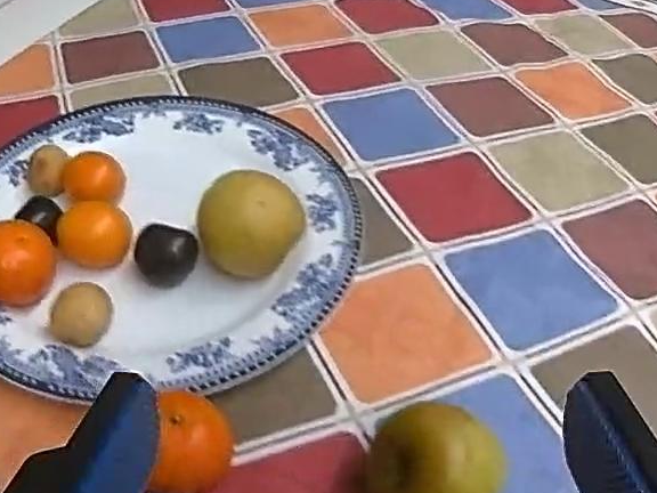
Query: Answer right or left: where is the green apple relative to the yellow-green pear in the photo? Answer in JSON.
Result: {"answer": "right"}
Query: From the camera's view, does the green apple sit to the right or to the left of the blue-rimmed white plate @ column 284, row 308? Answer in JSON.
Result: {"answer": "right"}
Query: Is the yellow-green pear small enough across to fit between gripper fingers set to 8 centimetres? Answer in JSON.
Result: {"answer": true}
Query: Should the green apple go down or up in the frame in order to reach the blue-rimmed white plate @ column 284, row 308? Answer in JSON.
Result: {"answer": "up"}
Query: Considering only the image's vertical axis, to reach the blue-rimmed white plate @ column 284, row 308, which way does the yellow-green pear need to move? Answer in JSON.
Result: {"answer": "down"}
